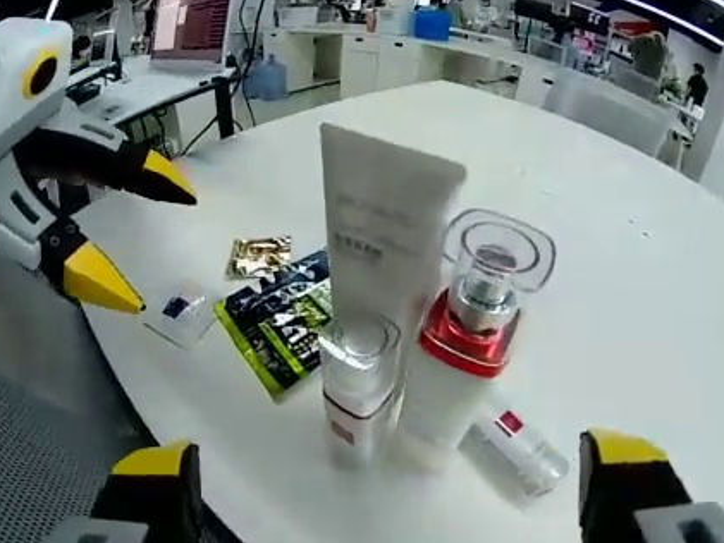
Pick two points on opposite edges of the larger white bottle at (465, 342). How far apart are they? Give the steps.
Real span ≈ 3.5 cm
Edges: (424, 326), (508, 360)
Span in the image = √((508 - 424)² + (360 - 326)²) = 91 px
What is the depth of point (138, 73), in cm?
56.1
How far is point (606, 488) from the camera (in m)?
0.068
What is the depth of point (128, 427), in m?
0.203
